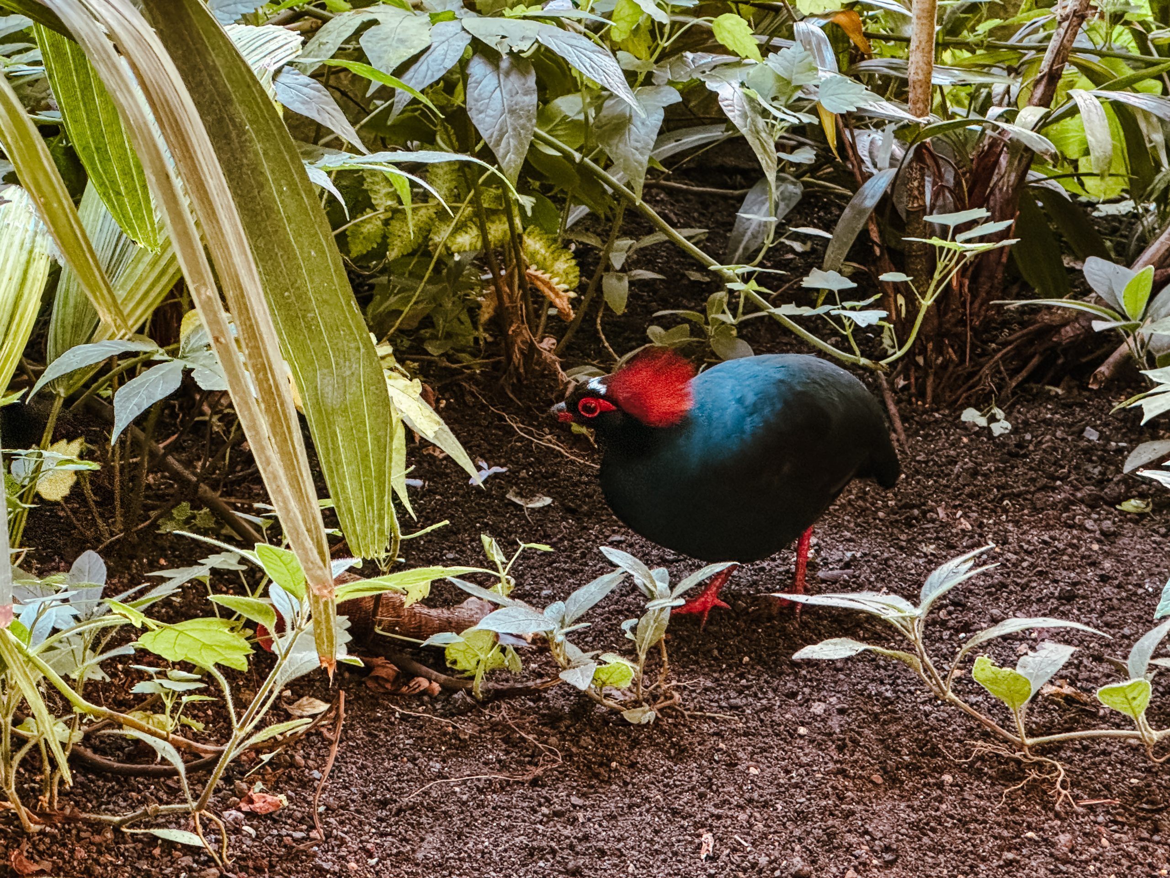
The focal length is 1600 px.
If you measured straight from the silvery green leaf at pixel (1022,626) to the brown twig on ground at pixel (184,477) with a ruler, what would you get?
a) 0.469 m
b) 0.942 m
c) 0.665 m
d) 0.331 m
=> c)
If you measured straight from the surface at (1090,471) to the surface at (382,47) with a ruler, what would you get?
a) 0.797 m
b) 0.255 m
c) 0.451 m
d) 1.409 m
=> a)
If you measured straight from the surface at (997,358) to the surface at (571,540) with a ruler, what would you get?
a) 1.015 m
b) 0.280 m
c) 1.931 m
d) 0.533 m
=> d)
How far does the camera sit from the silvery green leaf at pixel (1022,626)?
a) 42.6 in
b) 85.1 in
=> a)
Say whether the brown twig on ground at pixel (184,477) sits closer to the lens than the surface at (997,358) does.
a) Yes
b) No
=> a)
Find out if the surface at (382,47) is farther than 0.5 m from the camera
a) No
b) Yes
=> b)
